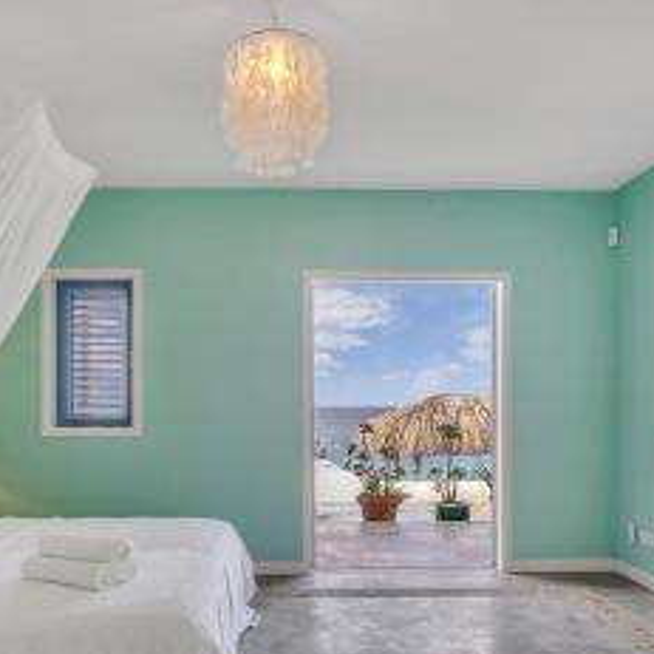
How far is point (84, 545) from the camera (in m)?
2.562
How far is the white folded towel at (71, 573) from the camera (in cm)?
252.7
